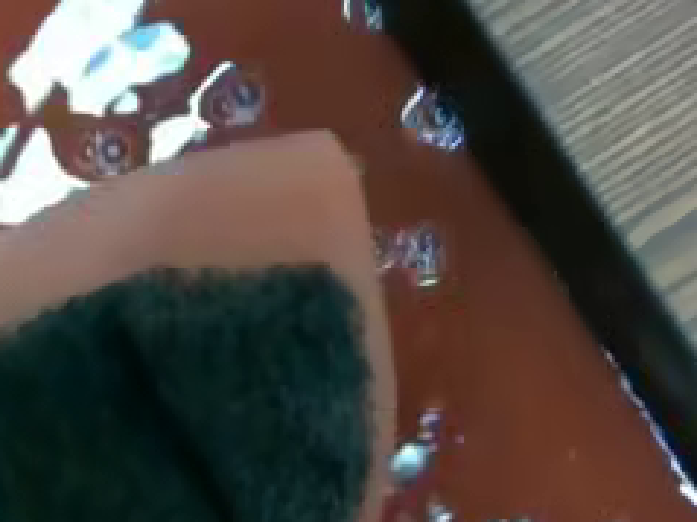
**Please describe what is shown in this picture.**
The picture shows a close view of what appears to be a two-layered sponge over a glossy reddish-brown surface with a dark raised edge, beside a streaked, wood-grained surface.

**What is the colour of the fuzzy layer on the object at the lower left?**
Very dark green

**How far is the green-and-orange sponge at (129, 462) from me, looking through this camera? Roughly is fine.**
Approx. 74 mm.

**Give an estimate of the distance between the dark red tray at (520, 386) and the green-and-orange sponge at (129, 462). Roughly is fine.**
Approx. 185 mm.

